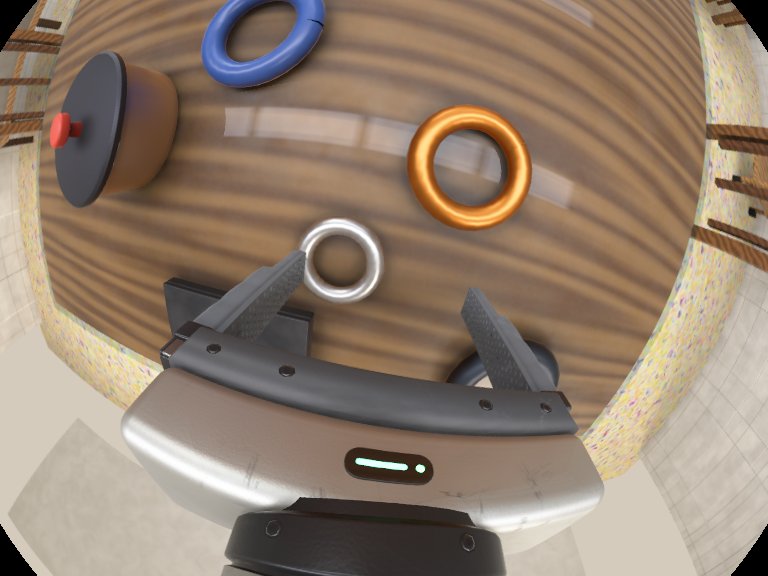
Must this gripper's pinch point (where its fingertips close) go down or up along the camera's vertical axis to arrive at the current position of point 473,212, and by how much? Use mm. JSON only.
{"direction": "up", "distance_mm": 63}

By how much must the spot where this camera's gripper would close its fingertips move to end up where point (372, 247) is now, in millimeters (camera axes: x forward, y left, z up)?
(37, 12, 33)

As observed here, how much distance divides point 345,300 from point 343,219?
0.080 meters

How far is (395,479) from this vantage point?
0.045 m

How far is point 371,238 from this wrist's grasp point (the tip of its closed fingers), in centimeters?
5.6

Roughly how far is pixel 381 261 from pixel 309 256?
0.070 metres

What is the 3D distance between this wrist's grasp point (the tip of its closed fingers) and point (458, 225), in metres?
0.086

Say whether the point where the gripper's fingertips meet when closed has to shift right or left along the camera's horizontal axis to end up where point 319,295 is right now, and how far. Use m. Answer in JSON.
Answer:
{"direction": "left", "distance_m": 0.066}

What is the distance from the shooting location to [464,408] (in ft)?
0.228

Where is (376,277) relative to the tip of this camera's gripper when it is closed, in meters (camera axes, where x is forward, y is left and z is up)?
(0.049, 0.009, 0.006)

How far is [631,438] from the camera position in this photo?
167.9cm

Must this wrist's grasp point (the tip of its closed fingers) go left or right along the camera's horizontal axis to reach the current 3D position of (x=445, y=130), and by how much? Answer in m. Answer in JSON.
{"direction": "right", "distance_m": 0.050}

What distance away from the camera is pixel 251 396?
5.8 cm

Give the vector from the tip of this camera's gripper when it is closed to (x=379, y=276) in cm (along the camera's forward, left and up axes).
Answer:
(5.0, 0.6, 0.7)

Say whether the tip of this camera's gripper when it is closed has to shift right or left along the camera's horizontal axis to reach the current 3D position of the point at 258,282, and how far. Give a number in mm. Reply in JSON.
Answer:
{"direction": "left", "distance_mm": 69}

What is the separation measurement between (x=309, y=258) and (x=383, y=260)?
7.2cm

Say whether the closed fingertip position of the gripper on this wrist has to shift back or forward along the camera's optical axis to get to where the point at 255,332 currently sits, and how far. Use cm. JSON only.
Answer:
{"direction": "back", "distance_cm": 8.3}

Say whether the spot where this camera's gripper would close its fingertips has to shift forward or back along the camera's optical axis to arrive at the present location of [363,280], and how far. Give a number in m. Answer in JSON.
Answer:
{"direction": "forward", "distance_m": 0.053}

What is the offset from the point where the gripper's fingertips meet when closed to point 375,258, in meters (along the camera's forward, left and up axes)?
(0.041, 0.010, 0.024)

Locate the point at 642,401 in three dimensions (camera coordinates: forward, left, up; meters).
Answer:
(1.444, -2.250, -0.988)
